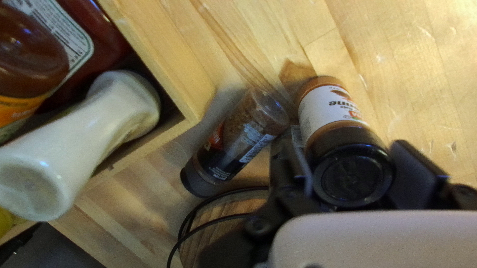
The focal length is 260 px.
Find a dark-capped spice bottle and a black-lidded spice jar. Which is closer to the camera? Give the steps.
Dark-capped spice bottle: pixel (238, 144), depth ≈ 21.3 cm
Black-lidded spice jar: pixel (330, 112), depth ≈ 16.2 cm
Compare the depths: 16.2 < 21.3
Closer to the camera: black-lidded spice jar
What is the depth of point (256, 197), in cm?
26.6
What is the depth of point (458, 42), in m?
0.193
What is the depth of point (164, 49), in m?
0.178
